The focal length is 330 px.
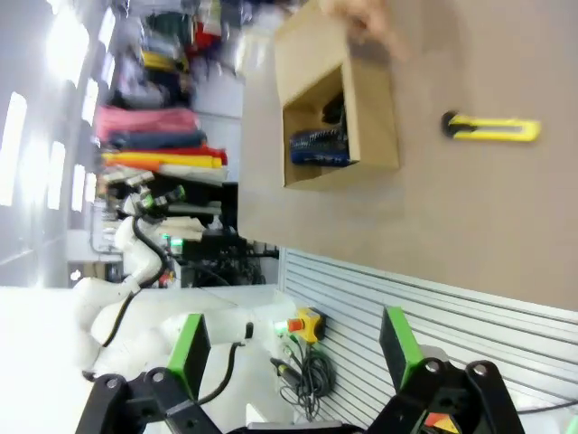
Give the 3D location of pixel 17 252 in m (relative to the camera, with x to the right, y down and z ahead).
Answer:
(-3.009, 0.332, 2.708)

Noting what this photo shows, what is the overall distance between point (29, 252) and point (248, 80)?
12.380 feet

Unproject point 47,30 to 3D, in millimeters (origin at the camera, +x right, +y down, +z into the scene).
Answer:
(-2923, -2315, 2644)

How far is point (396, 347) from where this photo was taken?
0.11 metres

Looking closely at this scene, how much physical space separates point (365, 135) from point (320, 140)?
8.4 cm

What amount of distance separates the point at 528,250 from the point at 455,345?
295 mm

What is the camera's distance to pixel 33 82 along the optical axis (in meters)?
2.69

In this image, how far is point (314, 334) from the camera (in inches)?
34.57

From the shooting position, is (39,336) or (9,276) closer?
(39,336)

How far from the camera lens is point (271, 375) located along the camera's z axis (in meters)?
1.27

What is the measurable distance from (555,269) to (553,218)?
0.06 m

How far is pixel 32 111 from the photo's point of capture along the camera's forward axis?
2.85 metres

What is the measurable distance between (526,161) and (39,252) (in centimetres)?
492.2

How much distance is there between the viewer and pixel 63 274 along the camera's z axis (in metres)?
4.79

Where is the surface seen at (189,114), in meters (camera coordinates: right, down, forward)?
(-0.700, -0.751, 2.118)

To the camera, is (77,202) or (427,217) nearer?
(427,217)

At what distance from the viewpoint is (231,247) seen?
292.1 cm

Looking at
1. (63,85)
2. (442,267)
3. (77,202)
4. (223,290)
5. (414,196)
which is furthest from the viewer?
(77,202)

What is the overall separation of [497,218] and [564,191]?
0.321 ft

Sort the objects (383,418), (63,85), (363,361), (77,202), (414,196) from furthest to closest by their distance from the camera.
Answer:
1. (77,202)
2. (63,85)
3. (363,361)
4. (414,196)
5. (383,418)

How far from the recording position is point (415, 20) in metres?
0.44

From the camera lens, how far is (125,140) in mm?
1826

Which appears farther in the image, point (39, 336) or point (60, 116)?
point (60, 116)
